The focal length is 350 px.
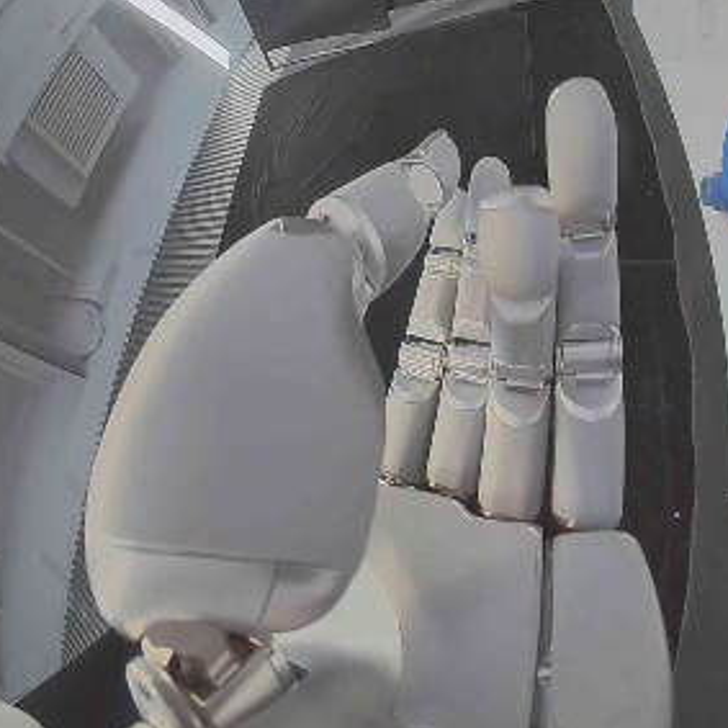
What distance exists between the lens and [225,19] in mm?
1688

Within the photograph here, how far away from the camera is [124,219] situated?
1315mm

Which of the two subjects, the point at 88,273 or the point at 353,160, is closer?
the point at 353,160

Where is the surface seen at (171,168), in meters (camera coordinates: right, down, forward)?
(-0.890, -0.684, 1.343)

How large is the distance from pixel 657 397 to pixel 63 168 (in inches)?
86.12

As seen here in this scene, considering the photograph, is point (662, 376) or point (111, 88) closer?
point (662, 376)

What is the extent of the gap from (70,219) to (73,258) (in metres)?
0.147

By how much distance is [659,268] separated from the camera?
1.883 feet

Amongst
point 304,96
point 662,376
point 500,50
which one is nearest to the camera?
point 662,376

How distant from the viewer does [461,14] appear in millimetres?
861

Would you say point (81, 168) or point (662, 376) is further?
point (81, 168)

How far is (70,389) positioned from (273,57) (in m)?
1.453

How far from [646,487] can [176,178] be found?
5.797 feet

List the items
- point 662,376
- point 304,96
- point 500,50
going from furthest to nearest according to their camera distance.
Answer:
point 304,96
point 500,50
point 662,376

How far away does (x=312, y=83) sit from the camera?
3.511 feet

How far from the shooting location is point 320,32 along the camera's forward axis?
3.346 ft

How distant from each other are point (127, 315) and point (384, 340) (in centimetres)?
109.7

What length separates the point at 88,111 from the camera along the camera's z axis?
1.168m

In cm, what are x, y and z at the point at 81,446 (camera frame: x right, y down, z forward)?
(-112.2, 31.6, 114.3)

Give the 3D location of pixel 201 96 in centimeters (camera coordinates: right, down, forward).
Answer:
(-83.8, -106.0, 144.1)

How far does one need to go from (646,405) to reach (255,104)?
1.479 metres

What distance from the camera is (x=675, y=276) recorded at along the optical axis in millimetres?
555

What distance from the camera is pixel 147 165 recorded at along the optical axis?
1377 mm
